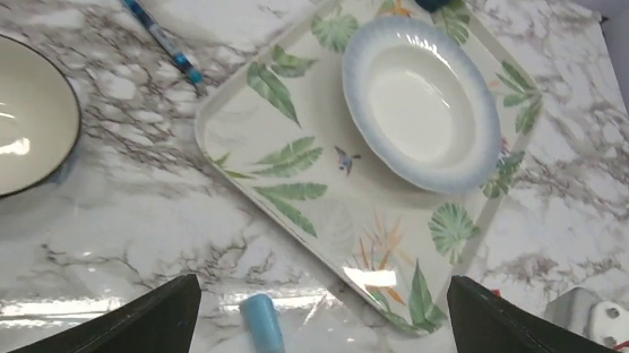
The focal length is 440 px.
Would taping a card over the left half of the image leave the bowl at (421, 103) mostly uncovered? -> yes
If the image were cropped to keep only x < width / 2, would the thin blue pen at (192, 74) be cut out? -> no
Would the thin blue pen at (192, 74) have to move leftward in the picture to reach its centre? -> no
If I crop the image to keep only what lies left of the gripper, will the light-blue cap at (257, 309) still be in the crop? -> yes
